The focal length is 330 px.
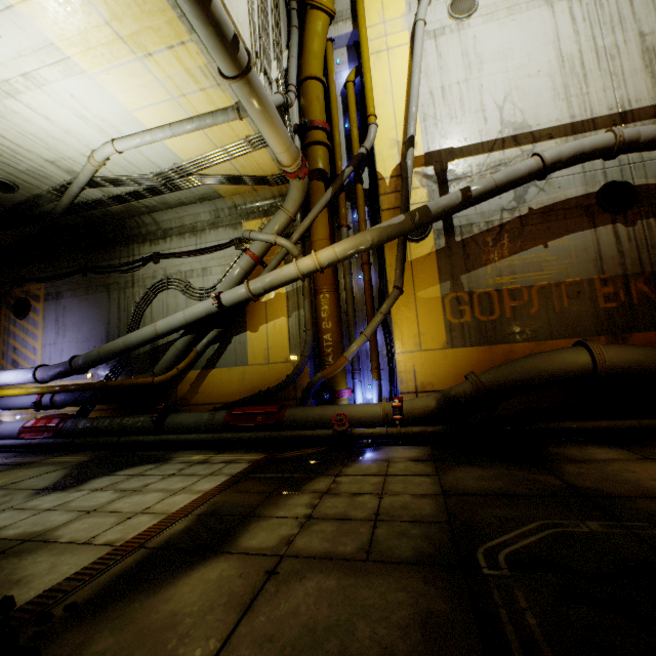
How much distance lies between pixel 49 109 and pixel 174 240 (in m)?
4.62

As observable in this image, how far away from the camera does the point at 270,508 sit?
3.98 metres

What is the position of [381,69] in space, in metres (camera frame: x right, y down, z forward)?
(1.60, -7.71, 9.77)

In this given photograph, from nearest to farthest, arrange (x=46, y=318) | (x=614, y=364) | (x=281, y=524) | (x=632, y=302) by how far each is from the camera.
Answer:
1. (x=281, y=524)
2. (x=614, y=364)
3. (x=632, y=302)
4. (x=46, y=318)

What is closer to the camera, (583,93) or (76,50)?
(76,50)

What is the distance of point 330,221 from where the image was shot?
9.52 metres

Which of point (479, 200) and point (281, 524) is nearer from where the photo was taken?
point (281, 524)

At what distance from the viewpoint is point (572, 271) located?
7.95 m

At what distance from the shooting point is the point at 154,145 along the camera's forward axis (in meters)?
7.70

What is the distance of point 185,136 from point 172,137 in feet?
1.41

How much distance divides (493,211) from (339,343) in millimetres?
5308

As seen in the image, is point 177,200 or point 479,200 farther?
point 177,200

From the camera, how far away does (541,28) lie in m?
8.78

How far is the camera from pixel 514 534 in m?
2.99

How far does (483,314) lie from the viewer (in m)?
8.33

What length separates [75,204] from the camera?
9766 millimetres

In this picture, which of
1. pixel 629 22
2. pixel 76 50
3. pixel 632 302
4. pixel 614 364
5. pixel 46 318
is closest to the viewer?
pixel 76 50

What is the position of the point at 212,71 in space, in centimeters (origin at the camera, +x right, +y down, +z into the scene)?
(-210, -468, 597)

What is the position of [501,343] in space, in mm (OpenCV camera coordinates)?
(4316, 395, 8148)

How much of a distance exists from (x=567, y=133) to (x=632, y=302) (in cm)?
452

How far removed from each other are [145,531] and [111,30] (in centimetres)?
723

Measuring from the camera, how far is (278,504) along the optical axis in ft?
13.4

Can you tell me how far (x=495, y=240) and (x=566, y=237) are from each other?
159cm
